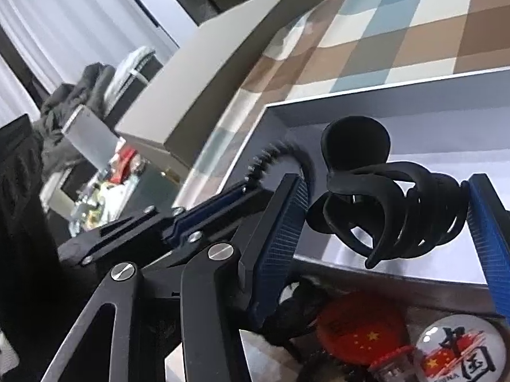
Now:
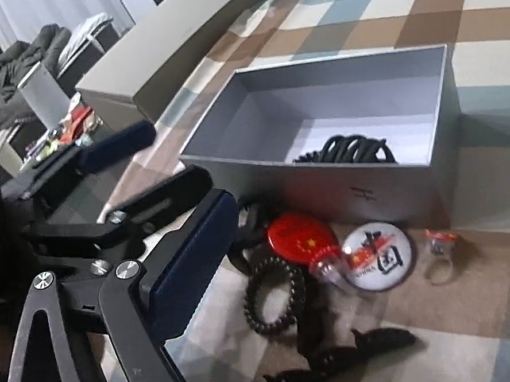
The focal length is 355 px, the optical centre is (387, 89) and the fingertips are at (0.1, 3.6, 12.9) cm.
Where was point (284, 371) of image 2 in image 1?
out of view
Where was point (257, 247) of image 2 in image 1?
[306, 336]
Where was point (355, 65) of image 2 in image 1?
[425, 92]
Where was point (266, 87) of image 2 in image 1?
[310, 121]
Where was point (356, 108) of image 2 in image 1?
[429, 144]
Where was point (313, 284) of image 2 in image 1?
out of view
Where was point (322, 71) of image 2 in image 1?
[381, 101]
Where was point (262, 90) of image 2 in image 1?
[306, 125]
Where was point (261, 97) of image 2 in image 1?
[305, 133]
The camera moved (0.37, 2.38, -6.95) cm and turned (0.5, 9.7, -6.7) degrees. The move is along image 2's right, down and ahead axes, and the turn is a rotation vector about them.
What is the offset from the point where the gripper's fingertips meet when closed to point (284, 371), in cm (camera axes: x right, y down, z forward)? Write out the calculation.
Same point in image 1: out of view, so can't triangulate
Depth by eye ≈ 14.1 cm
Right of the camera ≈ -5.6 cm
Down from the camera ≈ 15.3 cm
From the fingertips = (right, down, depth) - fingertips = (-5.6, 15.3, 14.1) - (0.1, 3.6, 12.9) = (-5.7, 11.7, 1.2) cm
Between the fingers? no
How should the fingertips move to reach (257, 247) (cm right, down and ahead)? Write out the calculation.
Same point in image 1: (306, 336)
Lens distortion: too large to triangulate
Depth by eye ≈ 20.5 cm
Right of the camera ≈ -8.6 cm
Down from the camera ≈ 10.4 cm
From the fingertips = (right, down, depth) - fingertips = (-8.6, 10.4, 20.5) - (0.1, 3.6, 12.9) = (-8.7, 6.8, 7.6) cm
Between the fingers? no
